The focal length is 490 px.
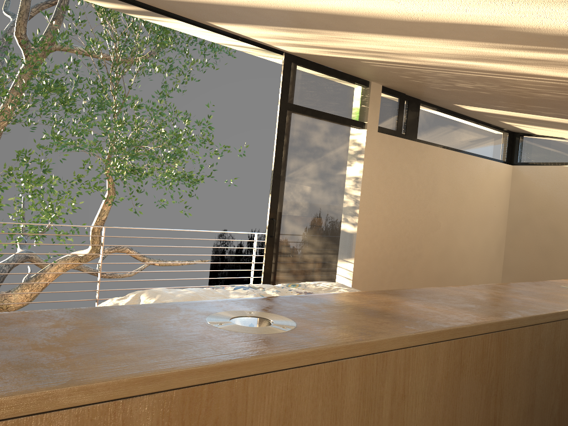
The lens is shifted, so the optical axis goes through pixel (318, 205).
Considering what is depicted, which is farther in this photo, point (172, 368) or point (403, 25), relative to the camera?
point (403, 25)

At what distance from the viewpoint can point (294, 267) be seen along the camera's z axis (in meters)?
4.59

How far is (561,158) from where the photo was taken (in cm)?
653

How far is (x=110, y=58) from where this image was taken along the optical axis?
37.1 feet

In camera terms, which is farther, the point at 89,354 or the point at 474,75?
the point at 474,75

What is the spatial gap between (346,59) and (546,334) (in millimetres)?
3392

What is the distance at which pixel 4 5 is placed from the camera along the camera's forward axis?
511 inches

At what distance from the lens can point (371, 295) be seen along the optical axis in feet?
3.62

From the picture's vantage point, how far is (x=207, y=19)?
3635 mm

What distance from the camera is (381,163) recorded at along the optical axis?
205 inches

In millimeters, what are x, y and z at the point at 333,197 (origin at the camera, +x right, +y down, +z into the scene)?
(152, -84, 4845)

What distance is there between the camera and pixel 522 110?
16.1ft

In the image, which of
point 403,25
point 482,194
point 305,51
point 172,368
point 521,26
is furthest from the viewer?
point 482,194

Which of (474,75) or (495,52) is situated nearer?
(495,52)

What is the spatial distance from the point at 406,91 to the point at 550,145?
8.65ft

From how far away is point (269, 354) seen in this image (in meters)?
0.61

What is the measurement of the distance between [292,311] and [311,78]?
13.0 ft

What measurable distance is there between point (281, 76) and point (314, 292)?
2061mm

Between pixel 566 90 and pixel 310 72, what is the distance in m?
2.16

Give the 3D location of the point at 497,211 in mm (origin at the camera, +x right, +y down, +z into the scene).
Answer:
(2482, 82, 6778)

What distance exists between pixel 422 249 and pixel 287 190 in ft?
6.84

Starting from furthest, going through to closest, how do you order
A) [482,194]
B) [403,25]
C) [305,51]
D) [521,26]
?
[482,194], [305,51], [403,25], [521,26]

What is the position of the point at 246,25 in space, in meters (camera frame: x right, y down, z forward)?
(-0.52, -1.32, 3.59)
